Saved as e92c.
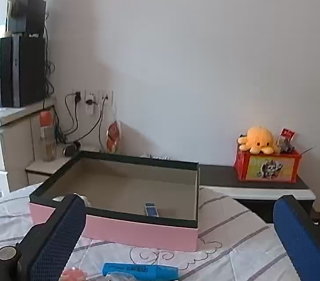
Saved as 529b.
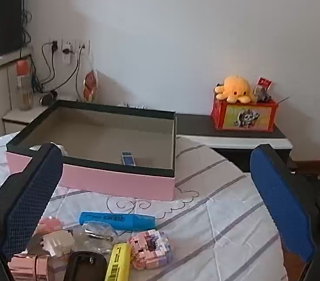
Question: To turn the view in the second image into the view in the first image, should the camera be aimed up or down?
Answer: up

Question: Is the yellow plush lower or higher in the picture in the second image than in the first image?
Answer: higher

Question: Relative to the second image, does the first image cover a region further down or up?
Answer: up

